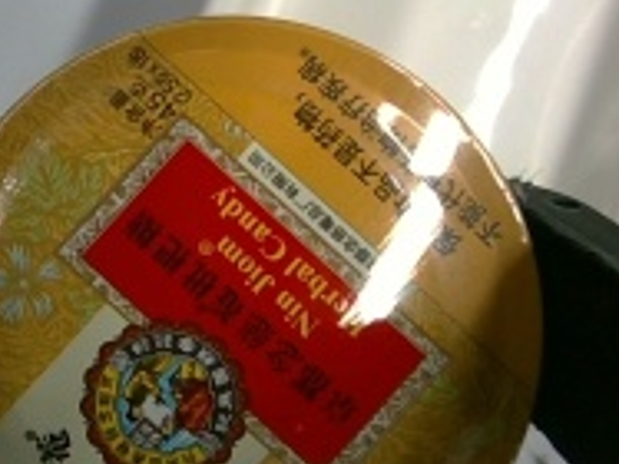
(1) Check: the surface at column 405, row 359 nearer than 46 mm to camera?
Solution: No.
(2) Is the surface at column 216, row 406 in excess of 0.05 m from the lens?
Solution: Yes.
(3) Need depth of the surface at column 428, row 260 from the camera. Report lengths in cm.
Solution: About 8.4 cm.
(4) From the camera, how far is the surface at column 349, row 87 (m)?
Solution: About 0.082 m.
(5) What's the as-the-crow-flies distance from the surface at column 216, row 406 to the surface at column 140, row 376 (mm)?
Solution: About 9 mm.
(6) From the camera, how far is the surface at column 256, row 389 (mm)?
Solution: About 80 mm.
